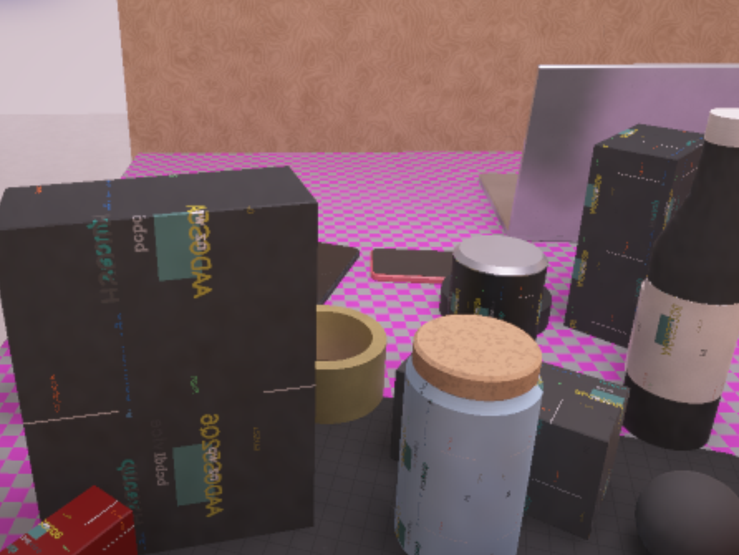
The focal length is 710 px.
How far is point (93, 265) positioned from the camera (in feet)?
1.08

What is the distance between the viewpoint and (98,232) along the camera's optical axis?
0.33 m

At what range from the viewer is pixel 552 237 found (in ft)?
2.87

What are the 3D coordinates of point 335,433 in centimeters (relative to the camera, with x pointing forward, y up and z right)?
(53.4, -11.4, -2.7)

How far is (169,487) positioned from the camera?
0.40m

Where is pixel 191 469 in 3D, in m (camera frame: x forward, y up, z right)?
(0.402, -0.109, -0.102)

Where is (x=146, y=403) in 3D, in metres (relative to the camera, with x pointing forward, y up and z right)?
(0.374, -0.068, -0.120)

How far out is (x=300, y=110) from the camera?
1.15 metres

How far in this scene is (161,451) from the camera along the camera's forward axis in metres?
0.39

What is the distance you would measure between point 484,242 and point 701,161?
0.15m

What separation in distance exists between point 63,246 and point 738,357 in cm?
57.5

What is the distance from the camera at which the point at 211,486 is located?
412 mm

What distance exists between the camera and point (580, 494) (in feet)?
1.48

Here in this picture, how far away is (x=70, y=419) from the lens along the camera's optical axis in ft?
1.19
